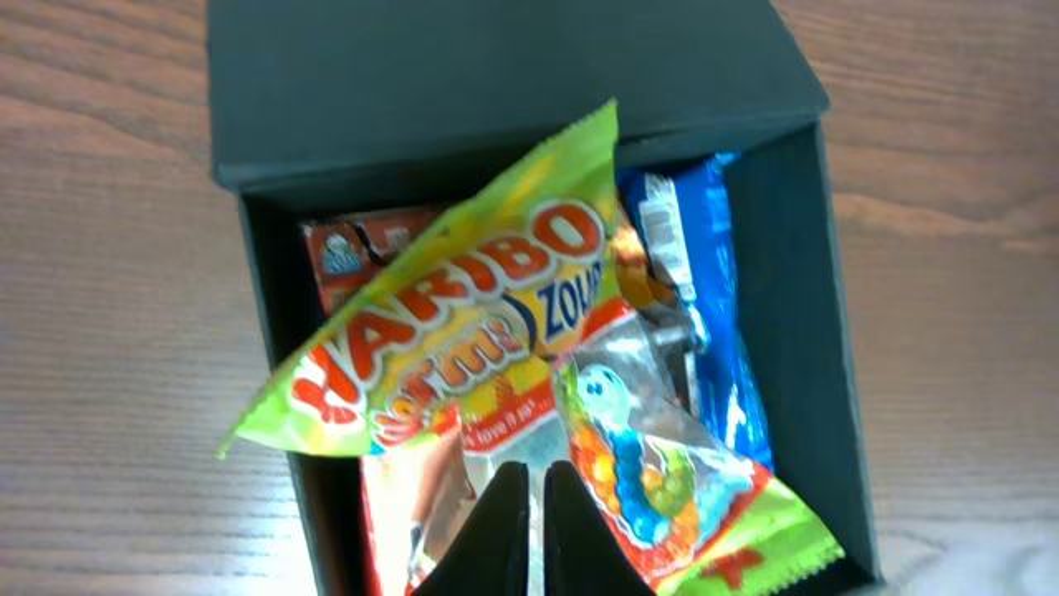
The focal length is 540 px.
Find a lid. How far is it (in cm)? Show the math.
Location: (358, 83)
Endpoints: (210, 95), (808, 65)
Size in the image = √((808 − 210)² + (95 − 65)²) = 599 px
Actual size ≈ 19.8 cm
Distance from the camera = focal length × actual size / size in the image = 540 × 19.8 / 599 = 17.8 cm
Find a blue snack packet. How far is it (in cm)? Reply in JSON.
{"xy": [674, 206], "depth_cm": 21.5}
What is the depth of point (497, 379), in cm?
15.6
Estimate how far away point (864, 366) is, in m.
0.293
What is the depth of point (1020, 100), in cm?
31.4
